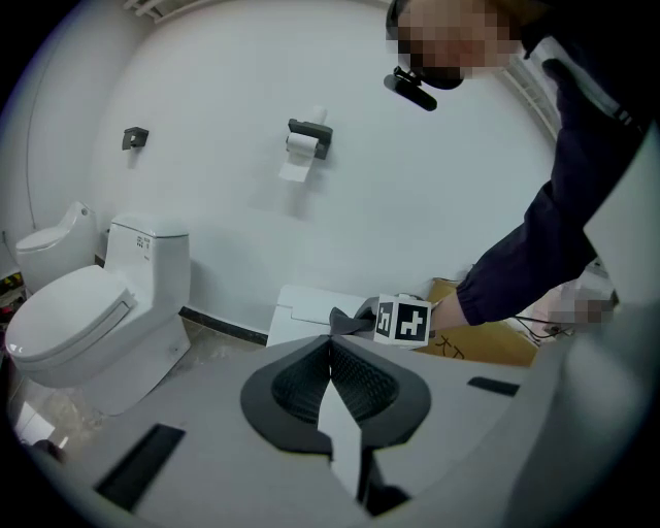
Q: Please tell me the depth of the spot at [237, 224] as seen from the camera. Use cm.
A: 62.2
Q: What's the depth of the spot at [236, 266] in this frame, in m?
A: 0.676
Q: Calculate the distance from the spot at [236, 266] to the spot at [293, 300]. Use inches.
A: 15.3
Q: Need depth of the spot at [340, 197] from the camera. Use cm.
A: 61.8
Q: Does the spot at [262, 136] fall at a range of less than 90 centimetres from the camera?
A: Yep.
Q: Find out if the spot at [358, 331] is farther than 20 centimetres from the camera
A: Yep.
